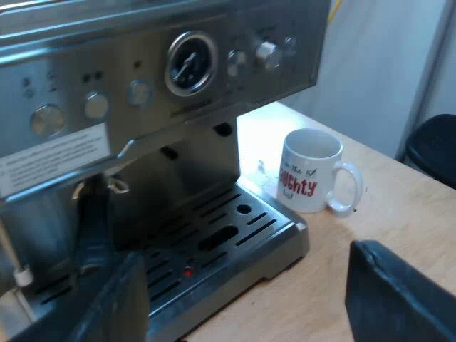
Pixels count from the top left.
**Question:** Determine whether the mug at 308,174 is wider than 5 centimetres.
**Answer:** yes

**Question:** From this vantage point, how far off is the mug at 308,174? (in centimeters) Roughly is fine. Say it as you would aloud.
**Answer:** fifty-seven centimetres

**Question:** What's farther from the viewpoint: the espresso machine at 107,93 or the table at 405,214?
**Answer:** the table

